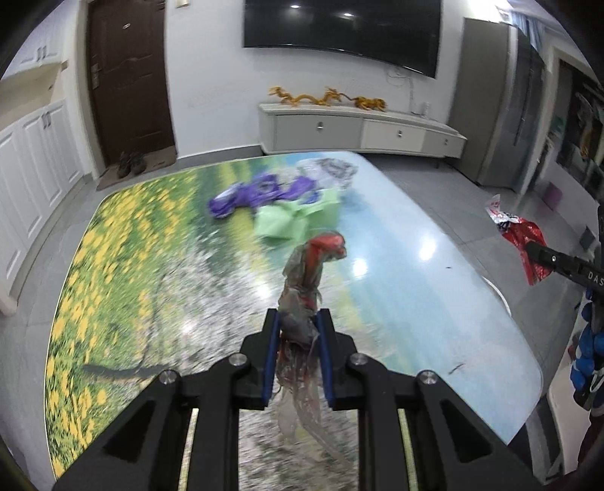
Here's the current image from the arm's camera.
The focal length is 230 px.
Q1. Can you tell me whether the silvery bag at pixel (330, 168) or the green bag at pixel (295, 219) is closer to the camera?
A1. the green bag

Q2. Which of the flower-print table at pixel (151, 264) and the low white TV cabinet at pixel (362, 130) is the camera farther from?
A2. the low white TV cabinet

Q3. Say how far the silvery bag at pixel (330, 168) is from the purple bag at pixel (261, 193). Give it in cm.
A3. 11.5 centimeters

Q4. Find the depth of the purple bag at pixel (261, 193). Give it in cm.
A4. 29.4 centimeters

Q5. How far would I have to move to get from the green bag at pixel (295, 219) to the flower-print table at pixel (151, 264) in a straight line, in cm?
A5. 18.7 centimeters

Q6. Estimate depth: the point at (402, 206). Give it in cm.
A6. 35.2 centimeters

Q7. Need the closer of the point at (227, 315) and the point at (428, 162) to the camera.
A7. the point at (227, 315)

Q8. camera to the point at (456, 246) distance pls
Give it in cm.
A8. 29.0 centimeters

